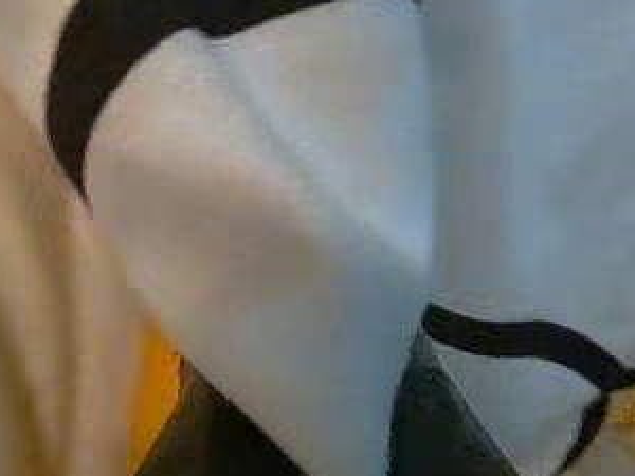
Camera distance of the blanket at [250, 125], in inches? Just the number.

2.5

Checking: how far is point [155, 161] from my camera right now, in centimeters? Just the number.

6.3

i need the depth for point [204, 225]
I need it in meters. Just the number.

0.063

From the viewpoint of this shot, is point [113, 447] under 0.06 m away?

no

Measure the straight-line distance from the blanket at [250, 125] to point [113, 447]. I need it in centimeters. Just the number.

5.4

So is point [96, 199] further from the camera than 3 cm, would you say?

yes

